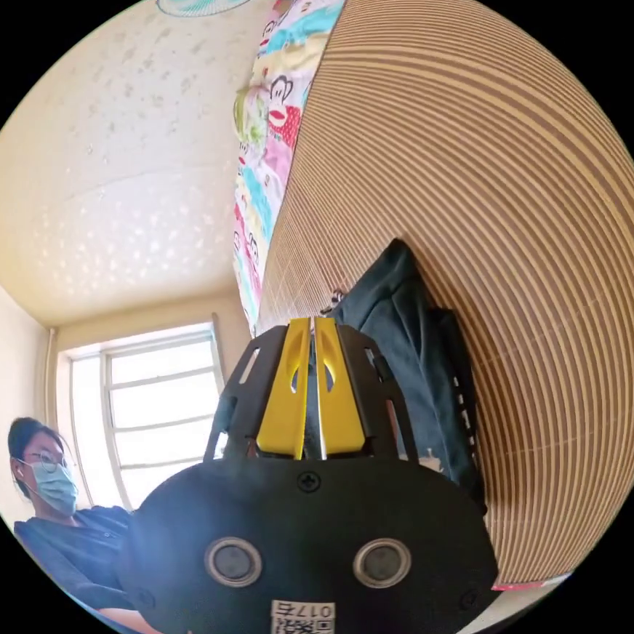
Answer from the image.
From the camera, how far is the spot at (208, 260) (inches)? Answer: 55.7 inches
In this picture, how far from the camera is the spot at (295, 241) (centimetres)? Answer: 44.5 centimetres
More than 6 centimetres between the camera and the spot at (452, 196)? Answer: yes
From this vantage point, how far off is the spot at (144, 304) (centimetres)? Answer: 143.0 centimetres
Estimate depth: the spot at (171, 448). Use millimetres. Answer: 1322 millimetres
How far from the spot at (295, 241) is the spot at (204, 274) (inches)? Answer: 54.8 inches
